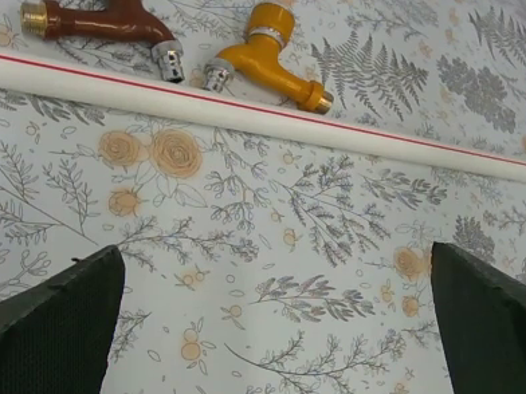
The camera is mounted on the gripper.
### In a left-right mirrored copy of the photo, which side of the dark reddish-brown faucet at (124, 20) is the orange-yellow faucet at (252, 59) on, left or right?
Left

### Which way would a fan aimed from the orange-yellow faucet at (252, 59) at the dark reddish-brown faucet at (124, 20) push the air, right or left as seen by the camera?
Left

